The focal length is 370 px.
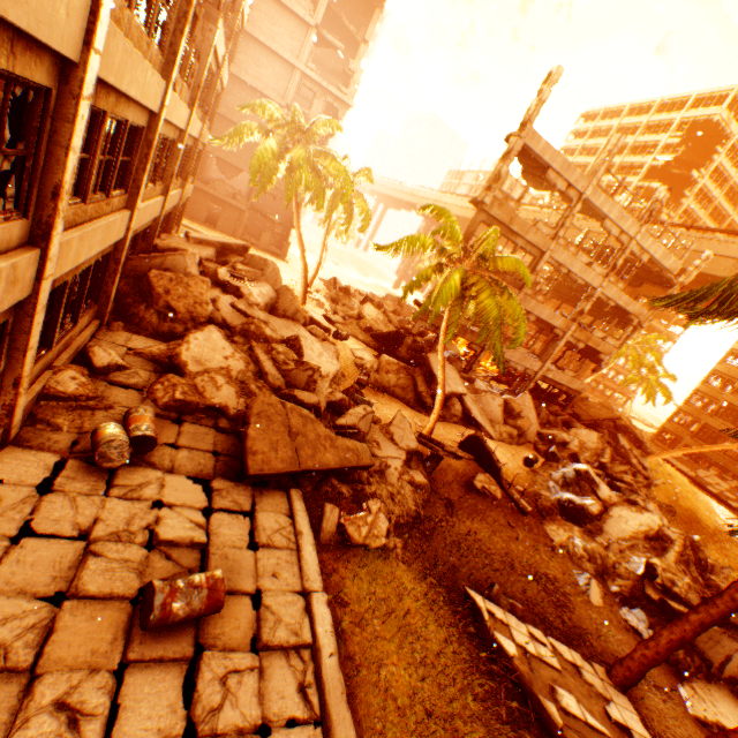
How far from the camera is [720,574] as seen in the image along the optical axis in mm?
15219

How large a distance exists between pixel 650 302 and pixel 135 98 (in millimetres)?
10461

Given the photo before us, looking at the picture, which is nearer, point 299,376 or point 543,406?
point 299,376

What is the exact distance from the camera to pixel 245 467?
25.3ft

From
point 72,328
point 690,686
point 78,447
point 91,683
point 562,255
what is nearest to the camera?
point 91,683

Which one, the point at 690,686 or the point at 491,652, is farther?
the point at 690,686

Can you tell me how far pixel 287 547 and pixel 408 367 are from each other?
13.6 metres

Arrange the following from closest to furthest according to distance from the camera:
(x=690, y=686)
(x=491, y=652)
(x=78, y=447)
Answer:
(x=78, y=447) < (x=491, y=652) < (x=690, y=686)

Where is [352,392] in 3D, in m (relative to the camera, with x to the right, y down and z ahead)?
(-0.67, 0.95, 14.84)

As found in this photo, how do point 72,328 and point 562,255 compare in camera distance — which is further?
point 562,255

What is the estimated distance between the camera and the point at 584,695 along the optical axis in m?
7.56

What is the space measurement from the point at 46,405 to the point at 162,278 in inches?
209

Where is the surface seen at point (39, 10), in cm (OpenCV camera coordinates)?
(-299, -325, 335)

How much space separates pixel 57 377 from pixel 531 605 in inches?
501

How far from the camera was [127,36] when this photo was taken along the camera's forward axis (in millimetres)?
5734

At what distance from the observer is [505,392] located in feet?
79.0

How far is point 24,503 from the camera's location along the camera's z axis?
545cm

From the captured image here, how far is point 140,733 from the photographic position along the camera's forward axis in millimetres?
4004

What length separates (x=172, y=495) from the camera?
679cm

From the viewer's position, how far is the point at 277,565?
21.4ft

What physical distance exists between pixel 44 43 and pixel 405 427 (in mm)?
11957

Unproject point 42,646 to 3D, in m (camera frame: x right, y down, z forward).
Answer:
(-3.74, 3.18, 4.23)

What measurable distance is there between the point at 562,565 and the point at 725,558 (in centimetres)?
2518
